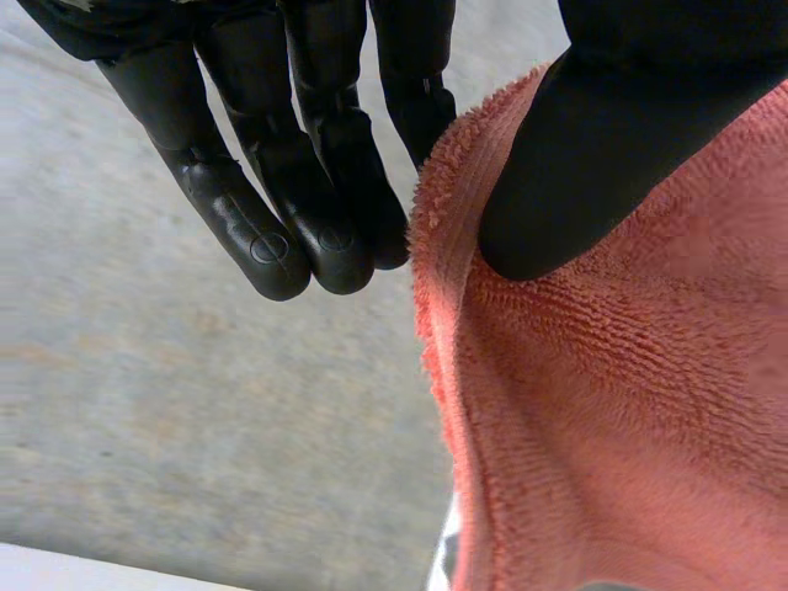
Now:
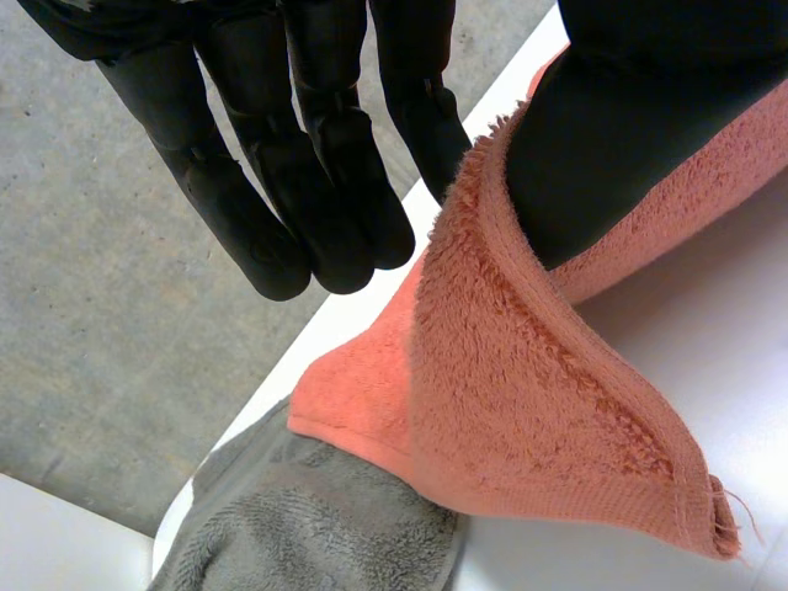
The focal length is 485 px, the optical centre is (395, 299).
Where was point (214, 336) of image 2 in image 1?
[413, 441]
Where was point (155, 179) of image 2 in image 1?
[330, 336]
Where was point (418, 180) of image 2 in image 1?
hidden
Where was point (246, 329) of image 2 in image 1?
[435, 426]
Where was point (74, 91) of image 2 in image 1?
[257, 297]
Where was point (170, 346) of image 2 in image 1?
[383, 461]
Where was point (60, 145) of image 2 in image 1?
[261, 340]
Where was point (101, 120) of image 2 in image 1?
[280, 309]
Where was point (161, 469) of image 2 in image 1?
[409, 561]
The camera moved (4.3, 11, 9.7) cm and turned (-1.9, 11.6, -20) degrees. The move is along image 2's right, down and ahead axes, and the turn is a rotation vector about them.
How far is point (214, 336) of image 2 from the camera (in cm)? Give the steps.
In image 1: (413, 441)
Lens distortion: small
Corrected for the turn = (413, 441) rotated by (1.9, -11.6, 20) degrees = (268, 407)
Disparity in y = 407 − 336 = 71 px
Pixels from centre = 407 − 299 = 108 px
Depth = (focal length × move down − pixels from centre × move ahead) ÷ disparity = (485 × 11 − 108 × 9.7) ÷ 71 = (5335 − 1047.6) ÷ 71 = 4287.4 ÷ 71 = 60.4 cm
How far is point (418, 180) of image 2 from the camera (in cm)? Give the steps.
In image 1: hidden, so can't triangulate
Depth by eye ≈ 68.5 cm
